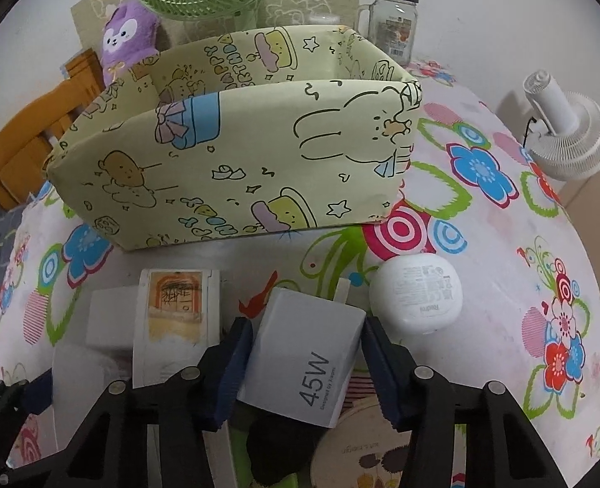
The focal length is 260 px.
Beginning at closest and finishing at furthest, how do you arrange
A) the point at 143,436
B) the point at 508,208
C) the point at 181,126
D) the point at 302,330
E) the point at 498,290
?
the point at 143,436
the point at 181,126
the point at 302,330
the point at 498,290
the point at 508,208

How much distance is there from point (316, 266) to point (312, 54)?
180 millimetres

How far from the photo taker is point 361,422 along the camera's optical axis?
0.326 feet

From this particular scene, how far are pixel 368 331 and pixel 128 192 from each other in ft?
0.433

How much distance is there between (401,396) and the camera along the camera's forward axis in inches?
2.54

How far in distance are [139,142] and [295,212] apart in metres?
0.088

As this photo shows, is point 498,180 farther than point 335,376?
Yes

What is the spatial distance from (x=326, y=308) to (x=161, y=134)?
3.98 inches

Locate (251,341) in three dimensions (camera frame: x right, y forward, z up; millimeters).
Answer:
(-22, 110, -44)

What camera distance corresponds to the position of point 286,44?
170 mm

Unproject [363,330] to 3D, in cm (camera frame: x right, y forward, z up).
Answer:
(2.8, 10.8, -3.8)

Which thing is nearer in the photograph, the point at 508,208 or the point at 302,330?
the point at 302,330

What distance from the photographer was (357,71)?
0.136 m

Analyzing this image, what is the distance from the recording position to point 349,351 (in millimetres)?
103

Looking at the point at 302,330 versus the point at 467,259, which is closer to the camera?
the point at 302,330

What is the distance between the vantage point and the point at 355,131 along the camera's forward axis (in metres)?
0.094

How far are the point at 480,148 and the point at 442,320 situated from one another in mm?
214

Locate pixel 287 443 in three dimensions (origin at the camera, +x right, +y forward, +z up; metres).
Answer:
(-0.006, 0.093, -0.092)

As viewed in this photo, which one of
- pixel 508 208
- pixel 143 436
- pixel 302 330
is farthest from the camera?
pixel 508 208

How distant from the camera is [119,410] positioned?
0.050 m

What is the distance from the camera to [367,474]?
0.271 feet

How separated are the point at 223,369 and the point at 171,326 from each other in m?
0.044

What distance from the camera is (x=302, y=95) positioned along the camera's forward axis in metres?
0.081
